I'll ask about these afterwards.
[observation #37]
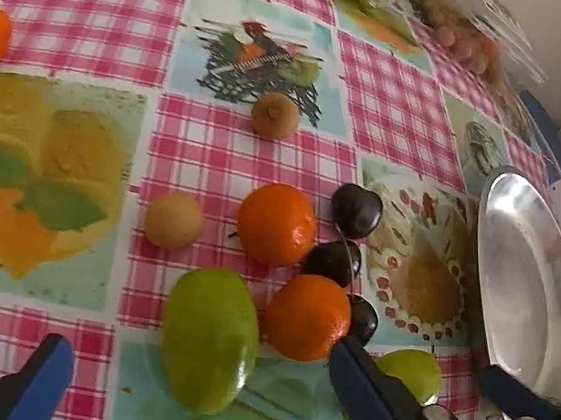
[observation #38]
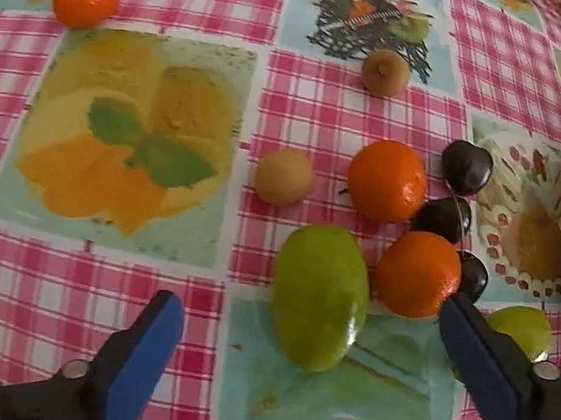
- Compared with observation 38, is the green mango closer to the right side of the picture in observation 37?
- no
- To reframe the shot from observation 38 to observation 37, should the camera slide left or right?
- right
